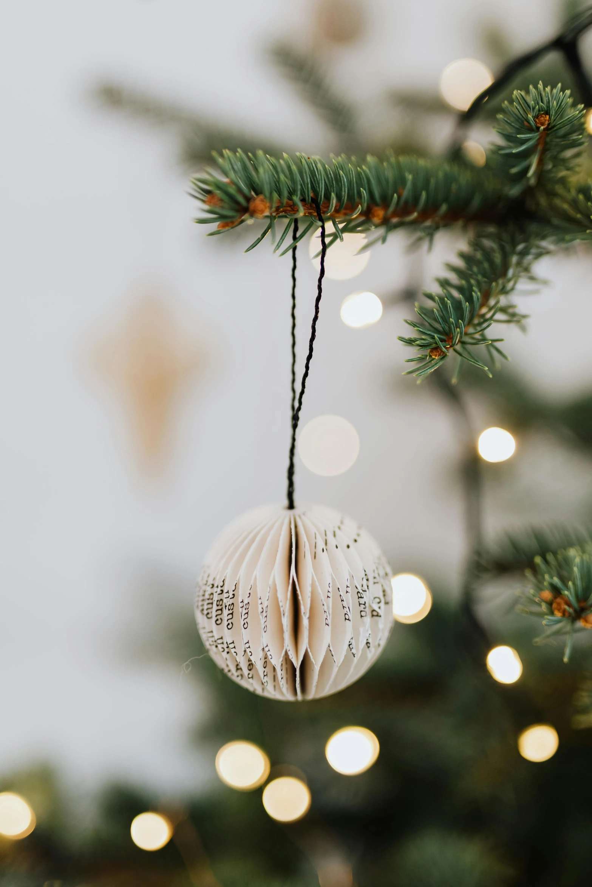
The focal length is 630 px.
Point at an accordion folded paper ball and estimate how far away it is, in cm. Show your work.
Position in the image: (295, 602)
Edge pixels: (195, 607), (390, 597)
Size in the image = √((390 − 195)² + (607 − 597)²) = 195 px
Real size ≈ 6.5 cm
Distance from the camera = focal length × real size ÷ size in the image = 630 × 6.5 ÷ 195 = 21.0 cm
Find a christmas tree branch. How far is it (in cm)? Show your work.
Position in the image: (347, 193)
Edge pixels: (195, 188), (507, 201)
Size in the image = √((507 − 195)² + (201 − 188)²) = 312 px
Real size ≈ 9.2 cm
Distance from the camera = focal length × real size ÷ size in the image = 630 × 9.2 ÷ 312 = 18.6 cm
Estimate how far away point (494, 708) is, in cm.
31.6
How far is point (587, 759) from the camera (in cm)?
31.5
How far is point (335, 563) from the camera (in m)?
0.206
